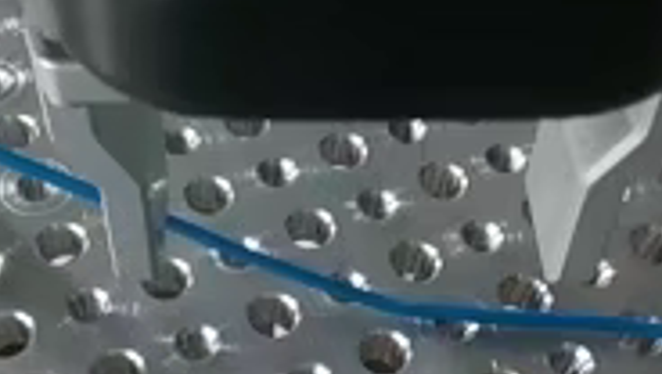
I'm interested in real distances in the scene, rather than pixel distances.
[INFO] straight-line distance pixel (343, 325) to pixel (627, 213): 6.0 centimeters
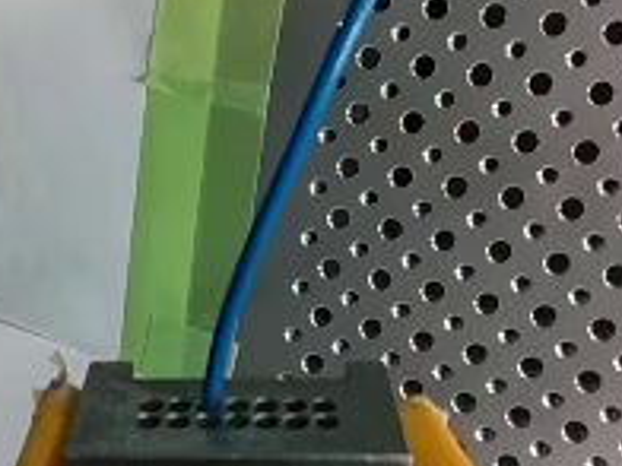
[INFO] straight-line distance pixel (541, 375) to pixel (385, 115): 11.2 centimeters
